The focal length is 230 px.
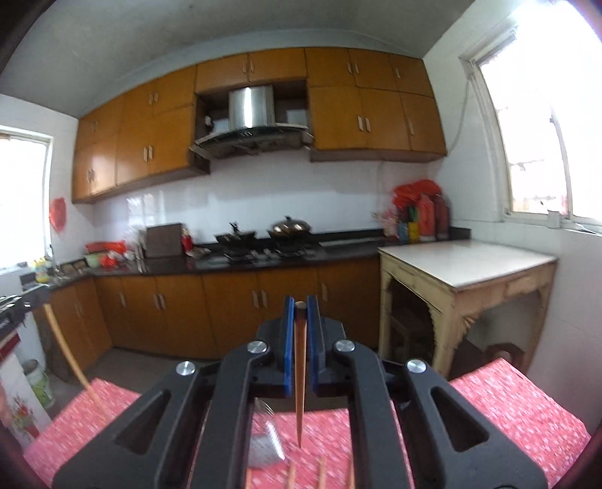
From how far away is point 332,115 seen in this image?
1.445 meters

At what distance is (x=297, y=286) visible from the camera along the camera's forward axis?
139.7 cm

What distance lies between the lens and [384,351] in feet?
4.505

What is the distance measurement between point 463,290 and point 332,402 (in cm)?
93.4

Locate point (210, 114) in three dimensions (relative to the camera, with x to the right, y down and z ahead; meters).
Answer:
(-0.815, -1.191, 1.745)

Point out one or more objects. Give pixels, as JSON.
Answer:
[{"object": "metal holder", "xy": [265, 440]}]

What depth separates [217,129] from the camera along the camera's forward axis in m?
1.782

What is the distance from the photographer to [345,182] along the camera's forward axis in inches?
73.82

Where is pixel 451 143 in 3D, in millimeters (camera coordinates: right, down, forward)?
(1201, -813, 1414)

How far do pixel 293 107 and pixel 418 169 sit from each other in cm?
127.1

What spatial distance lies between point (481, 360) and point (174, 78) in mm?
3172

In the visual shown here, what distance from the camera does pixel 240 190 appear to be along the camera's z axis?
6.101ft

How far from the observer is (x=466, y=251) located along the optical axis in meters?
0.995

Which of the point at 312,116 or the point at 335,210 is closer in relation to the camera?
the point at 312,116

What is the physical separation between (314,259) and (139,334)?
5.009 ft

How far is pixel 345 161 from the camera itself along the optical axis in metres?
1.826

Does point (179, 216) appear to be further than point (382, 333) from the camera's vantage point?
Yes
